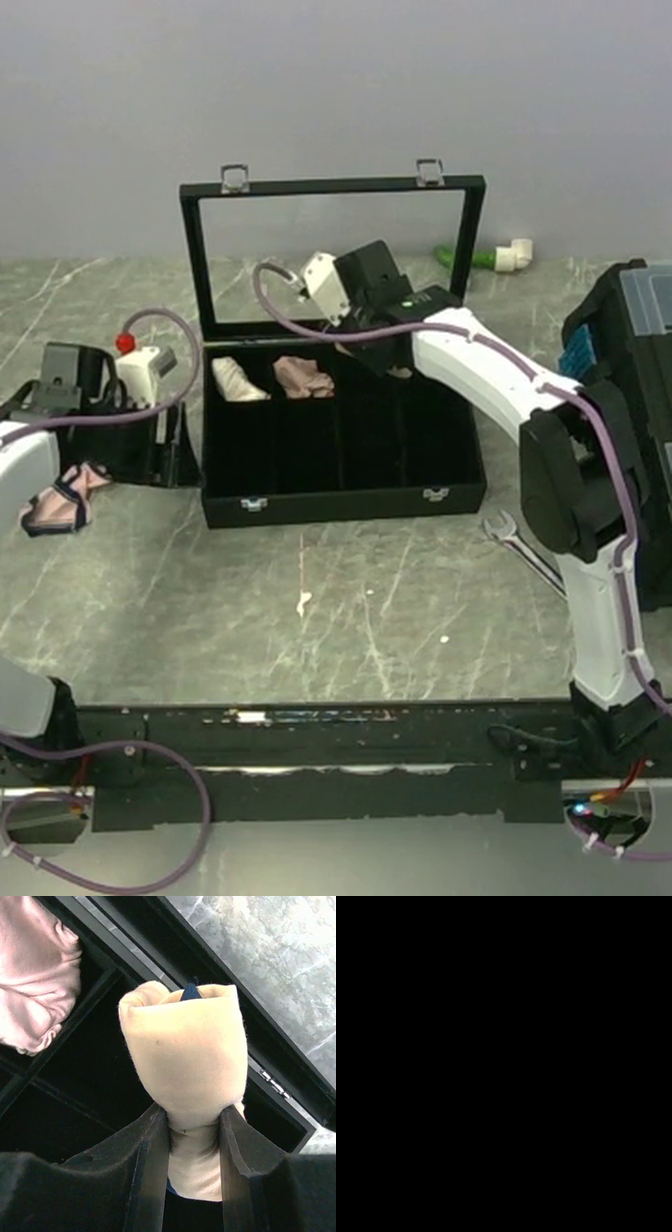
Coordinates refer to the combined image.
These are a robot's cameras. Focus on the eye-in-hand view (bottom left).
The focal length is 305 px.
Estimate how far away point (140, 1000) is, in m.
0.116
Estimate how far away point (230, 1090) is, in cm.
11.9
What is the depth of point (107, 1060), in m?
0.221
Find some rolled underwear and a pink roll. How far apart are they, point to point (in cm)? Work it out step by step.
Rolled underwear: pixel (187, 1046), depth: about 10.5 cm
Pink roll: pixel (17, 973), depth: about 15.0 cm
Gap across the image: about 9.6 cm
Depth gap = 15.0 - 10.5 = 4.5 cm
Distance = sqrt(gap across the image^2 + depth gap^2) = sqrt(9.6^2 + 4.5^2) = 10.6 cm
